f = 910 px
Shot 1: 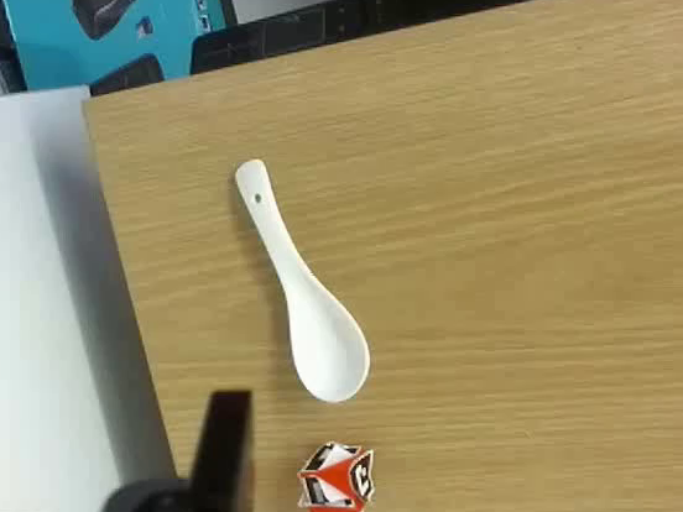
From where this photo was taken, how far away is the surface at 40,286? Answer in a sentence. Relative to the camera, the surface at 40,286 sits at a depth of 58.0 centimeters.
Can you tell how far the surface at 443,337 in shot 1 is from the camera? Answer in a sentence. Relative to the camera, the surface at 443,337 in shot 1 sits at a depth of 50.3 centimeters.
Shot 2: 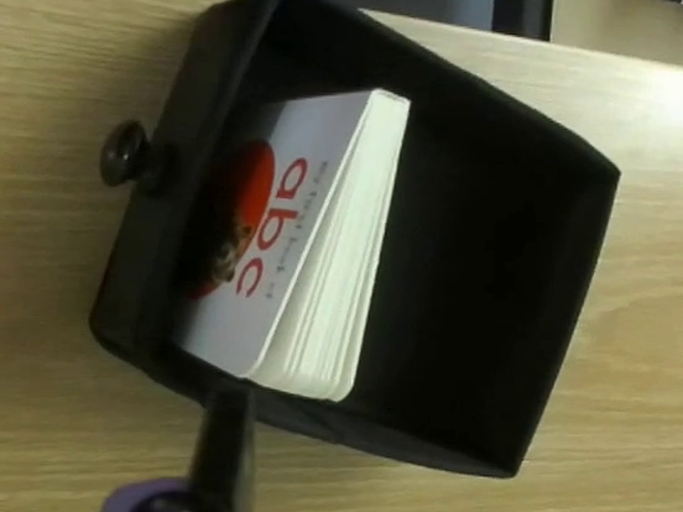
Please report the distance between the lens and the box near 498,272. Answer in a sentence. The camera is separated from the box near 498,272 by 40.7 centimeters.
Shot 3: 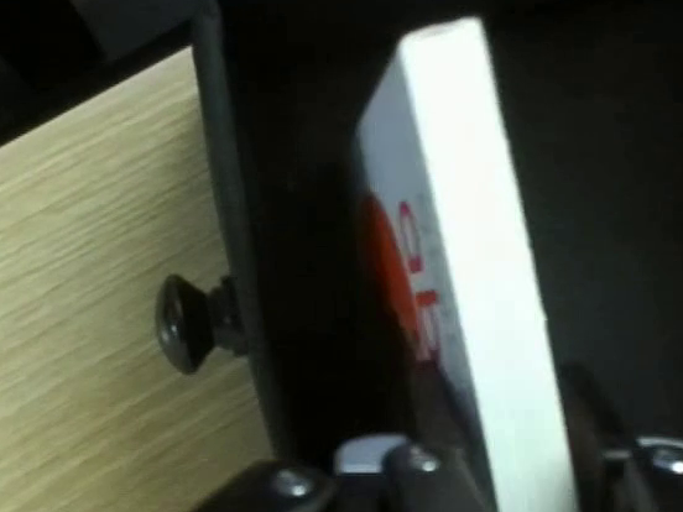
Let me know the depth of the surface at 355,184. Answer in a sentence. The estimated depth of the surface at 355,184 from the camera is 23.4 centimeters.
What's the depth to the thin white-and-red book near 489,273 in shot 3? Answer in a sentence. The thin white-and-red book near 489,273 in shot 3 is at a depth of 14.8 centimeters.
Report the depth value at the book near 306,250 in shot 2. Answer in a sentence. The camera sees the book near 306,250 in shot 2 at a depth of 26.0 centimeters.
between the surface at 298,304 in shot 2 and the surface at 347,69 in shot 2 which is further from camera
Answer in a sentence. Seen from the camera, of the surface at 298,304 in shot 2 and the surface at 347,69 in shot 2 the further one is the surface at 347,69 in shot 2.
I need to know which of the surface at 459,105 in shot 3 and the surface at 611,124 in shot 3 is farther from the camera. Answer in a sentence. Comparing the surface at 611,124 in shot 3 and the surface at 459,105 in shot 3, the more distant object is the surface at 611,124 in shot 3.
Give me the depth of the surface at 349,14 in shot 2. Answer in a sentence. From the lens, the surface at 349,14 in shot 2 is about 30.5 centimeters away.
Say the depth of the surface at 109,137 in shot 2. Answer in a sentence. Relative to the camera, the surface at 109,137 in shot 2 sits at a depth of 30.9 centimeters.
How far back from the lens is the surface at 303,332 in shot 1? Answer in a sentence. Relative to the camera, the surface at 303,332 in shot 1 sits at a depth of 51.5 centimeters.
